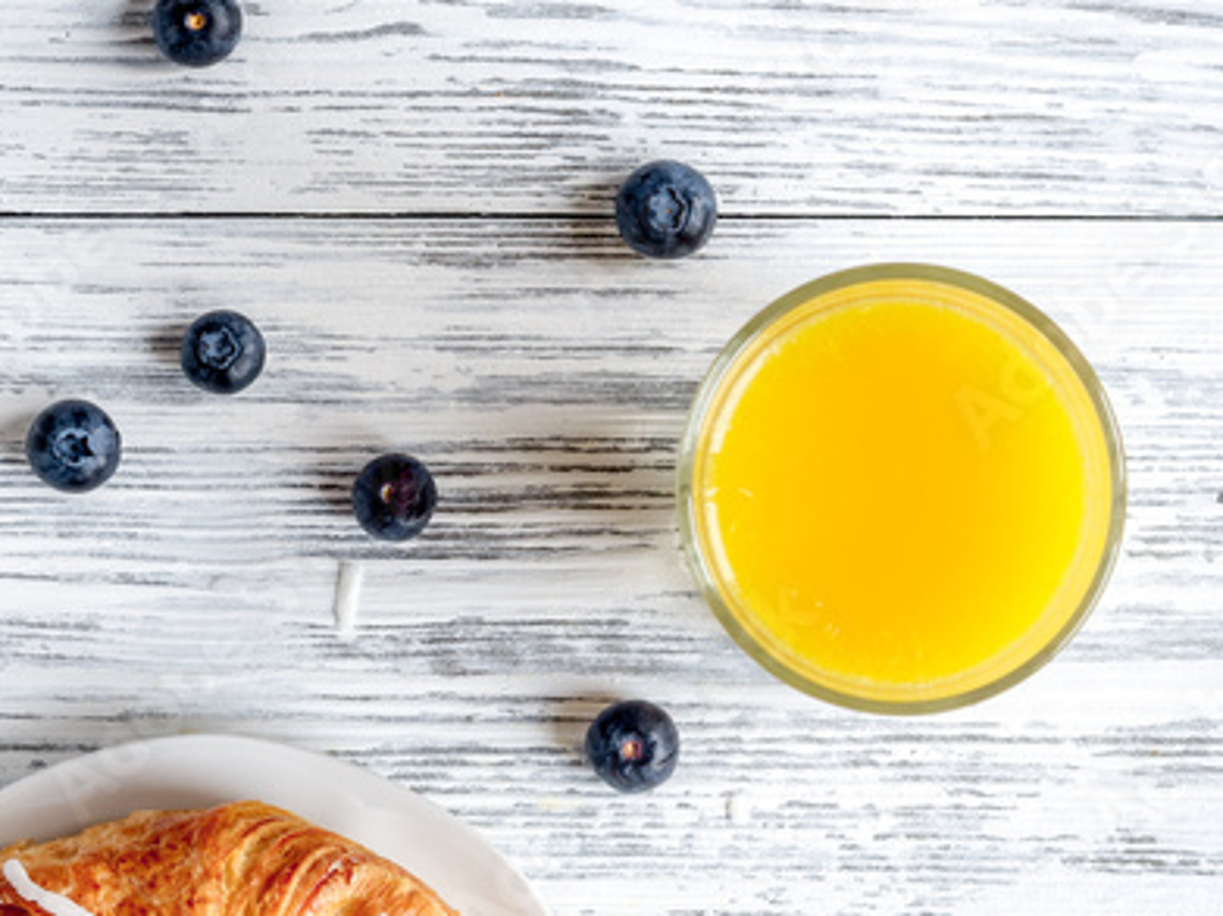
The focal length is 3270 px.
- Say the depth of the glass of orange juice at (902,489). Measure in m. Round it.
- Roughly 0.55 meters from the viewpoint.
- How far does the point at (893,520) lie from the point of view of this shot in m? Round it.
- Its depth is about 0.55 meters.
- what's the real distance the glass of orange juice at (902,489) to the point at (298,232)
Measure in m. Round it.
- That's roughly 0.12 meters.
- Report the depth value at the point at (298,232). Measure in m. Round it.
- The point at (298,232) sits about 0.59 meters away.
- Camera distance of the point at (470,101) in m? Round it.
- Depth: 0.59 meters.
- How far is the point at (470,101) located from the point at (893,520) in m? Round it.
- My estimate is 0.11 meters.
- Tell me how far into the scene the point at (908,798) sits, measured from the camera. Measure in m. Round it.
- The point at (908,798) sits about 0.59 meters away.
